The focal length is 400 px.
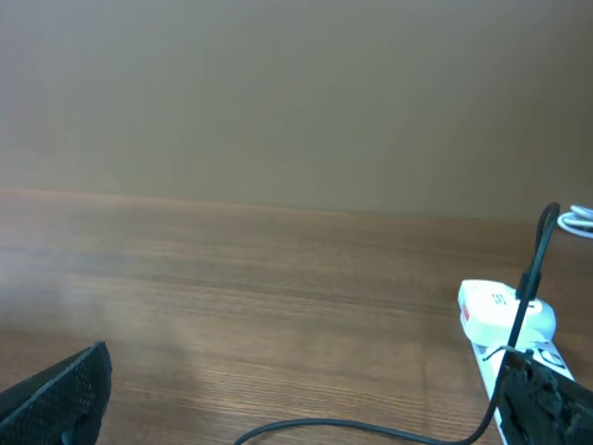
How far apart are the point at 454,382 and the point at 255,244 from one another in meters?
0.296

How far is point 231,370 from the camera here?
0.337 m

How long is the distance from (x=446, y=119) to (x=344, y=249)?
23.4 centimetres

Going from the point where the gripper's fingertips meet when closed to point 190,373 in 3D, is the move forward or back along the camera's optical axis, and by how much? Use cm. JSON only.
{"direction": "forward", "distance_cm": 23.8}

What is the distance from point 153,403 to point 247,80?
1.416 feet

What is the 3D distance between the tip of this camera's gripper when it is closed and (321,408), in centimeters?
23.5

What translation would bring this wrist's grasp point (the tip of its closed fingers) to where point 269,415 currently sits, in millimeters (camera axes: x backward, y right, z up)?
(-202, -21, -109)

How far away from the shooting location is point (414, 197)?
61.1cm

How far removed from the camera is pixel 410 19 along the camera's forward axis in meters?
0.507

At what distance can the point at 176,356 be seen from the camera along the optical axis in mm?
350

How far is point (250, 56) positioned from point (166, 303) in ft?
1.149

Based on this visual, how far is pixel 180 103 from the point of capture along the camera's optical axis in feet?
1.963

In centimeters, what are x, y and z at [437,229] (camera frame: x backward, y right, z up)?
(-57.8, 20.6, -1.0)

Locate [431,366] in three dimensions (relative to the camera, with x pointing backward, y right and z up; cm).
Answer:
(-34.2, 11.7, -12.4)

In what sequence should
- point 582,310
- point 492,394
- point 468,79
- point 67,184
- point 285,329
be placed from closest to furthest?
point 492,394, point 285,329, point 582,310, point 468,79, point 67,184

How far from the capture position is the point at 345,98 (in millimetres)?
562

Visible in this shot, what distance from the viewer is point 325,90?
1.839 ft

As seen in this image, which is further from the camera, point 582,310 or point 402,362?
point 582,310

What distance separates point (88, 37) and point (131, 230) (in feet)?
0.935

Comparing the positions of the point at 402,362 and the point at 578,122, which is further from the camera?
the point at 578,122

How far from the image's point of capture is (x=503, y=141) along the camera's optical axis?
55.7 cm

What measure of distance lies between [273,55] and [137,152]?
26.8 cm

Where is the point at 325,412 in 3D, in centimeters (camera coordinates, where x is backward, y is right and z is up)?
(-30.0, 2.2, -14.2)

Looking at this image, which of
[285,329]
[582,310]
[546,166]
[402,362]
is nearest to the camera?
[402,362]

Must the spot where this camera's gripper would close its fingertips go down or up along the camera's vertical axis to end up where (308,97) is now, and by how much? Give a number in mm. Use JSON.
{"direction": "up", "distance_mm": 212}

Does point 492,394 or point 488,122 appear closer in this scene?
point 492,394

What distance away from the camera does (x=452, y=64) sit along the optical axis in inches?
20.61
